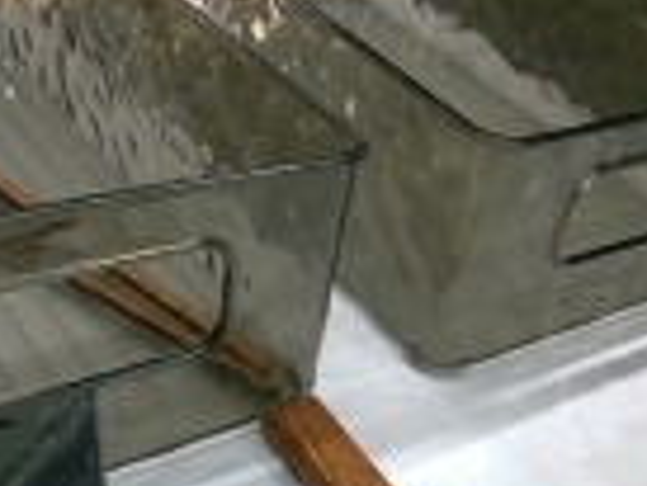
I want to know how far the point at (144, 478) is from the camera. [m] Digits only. 0.24
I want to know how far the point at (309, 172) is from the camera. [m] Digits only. 0.22
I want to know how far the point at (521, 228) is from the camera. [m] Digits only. 0.27
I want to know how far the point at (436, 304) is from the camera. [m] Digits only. 0.28
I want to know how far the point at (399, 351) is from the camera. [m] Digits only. 0.30
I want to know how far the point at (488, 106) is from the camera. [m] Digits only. 0.45
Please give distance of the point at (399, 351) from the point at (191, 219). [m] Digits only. 0.10
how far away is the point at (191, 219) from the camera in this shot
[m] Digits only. 0.21
